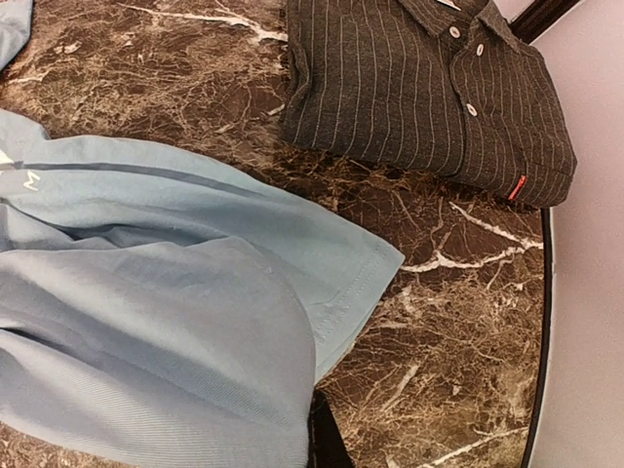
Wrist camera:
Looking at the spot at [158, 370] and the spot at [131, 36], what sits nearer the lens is the spot at [158, 370].
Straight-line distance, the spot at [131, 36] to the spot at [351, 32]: 18.2 cm.
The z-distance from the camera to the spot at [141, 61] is 22.1 cm.
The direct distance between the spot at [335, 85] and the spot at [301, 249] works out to 10.9 cm.
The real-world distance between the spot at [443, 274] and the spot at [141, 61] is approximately 28.8 cm.
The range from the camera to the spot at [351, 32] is 21.5 cm.
